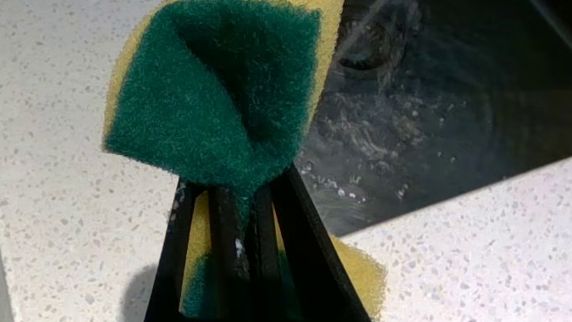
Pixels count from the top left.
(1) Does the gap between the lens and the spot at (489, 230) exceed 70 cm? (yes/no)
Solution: No
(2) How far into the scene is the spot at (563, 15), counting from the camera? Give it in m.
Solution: Close to 0.748 m.
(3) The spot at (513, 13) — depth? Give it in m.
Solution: I'd estimate 0.762 m.
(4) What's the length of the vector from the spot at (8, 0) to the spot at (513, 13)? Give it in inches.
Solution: ~24.5 in
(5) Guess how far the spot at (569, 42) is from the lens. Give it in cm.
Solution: Looks like 73.9 cm.
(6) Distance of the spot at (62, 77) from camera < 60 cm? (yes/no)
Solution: Yes
